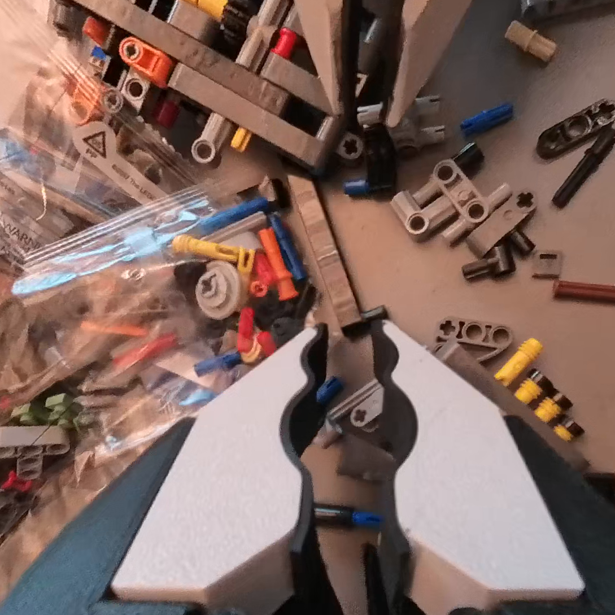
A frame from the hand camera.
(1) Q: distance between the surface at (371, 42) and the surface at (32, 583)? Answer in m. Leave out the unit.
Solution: 0.160
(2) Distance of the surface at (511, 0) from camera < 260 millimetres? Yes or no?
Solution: Yes.
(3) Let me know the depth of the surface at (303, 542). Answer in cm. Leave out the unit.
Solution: 6.5
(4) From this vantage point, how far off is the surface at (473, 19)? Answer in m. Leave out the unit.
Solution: 0.159
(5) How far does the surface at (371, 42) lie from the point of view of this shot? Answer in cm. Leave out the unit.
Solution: 15.3
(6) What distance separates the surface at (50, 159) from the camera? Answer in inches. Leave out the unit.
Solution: 6.5
